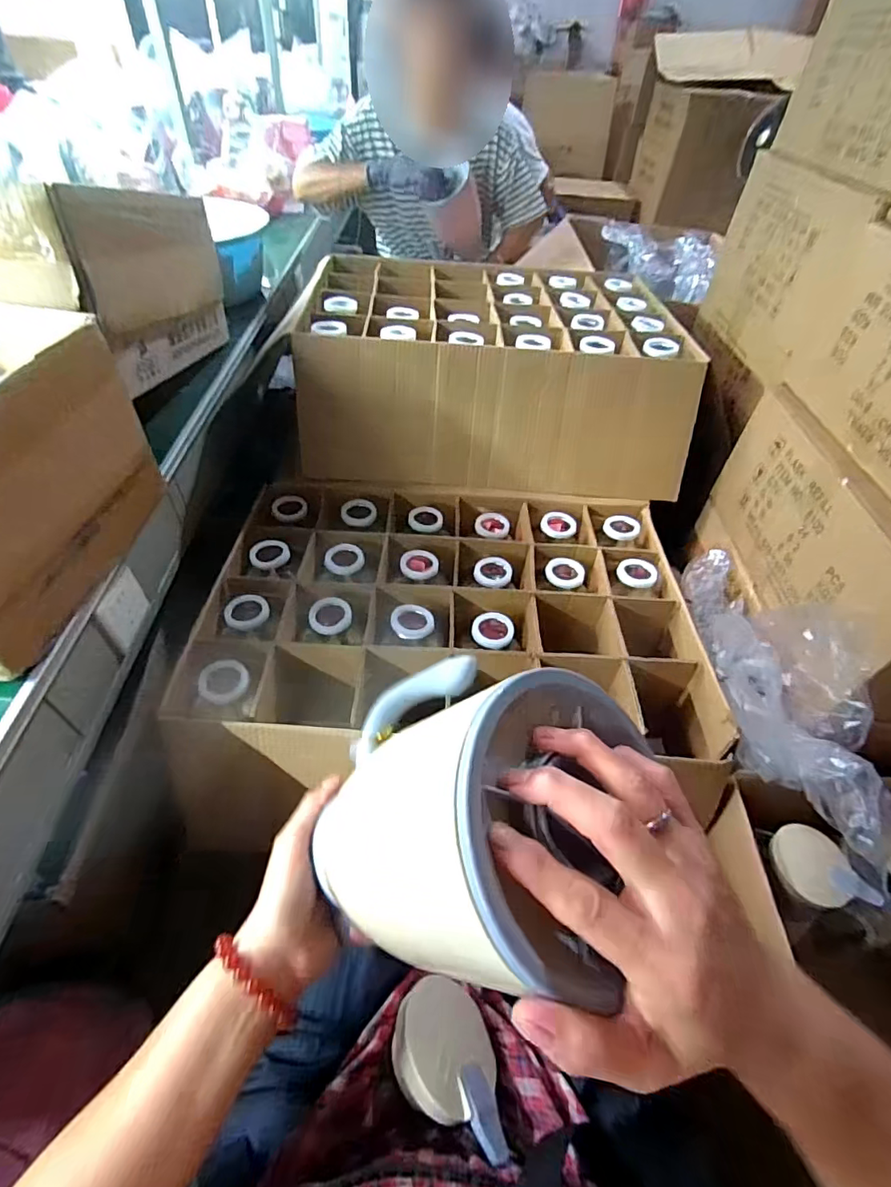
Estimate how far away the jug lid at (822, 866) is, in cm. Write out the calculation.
Opposite edges: (773, 836), (882, 906)
Actual size ≈ 14.7 cm
Size in the image = √((882 − 773)² + (906 − 836)²) = 130 px
Focal length ≈ 540 px
Depth = focal length × actual size / size in the image = 540 × 14.7 / 130 = 61.1 cm
